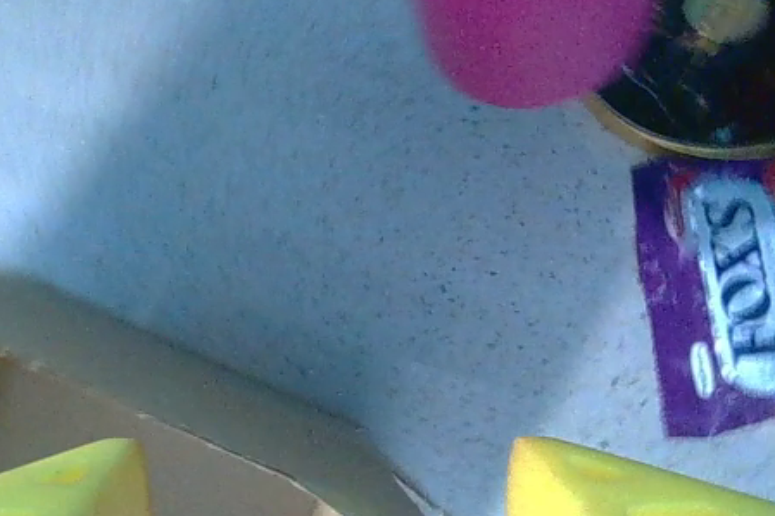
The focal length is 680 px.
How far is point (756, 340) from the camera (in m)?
0.301
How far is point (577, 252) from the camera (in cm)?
35.7
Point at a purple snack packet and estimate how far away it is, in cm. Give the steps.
Pixel: (749, 245)
Edge pixels: (749, 161), (755, 421)
Size in pixels = sqrt((755 - 749)^2 + (421 - 161)^2) = 260 px
Physical size ≈ 12.0 cm
Depth = focal length * physical size / size in pixels = 680 * 12.0 / 260 = 31.4 cm
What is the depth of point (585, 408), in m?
0.341
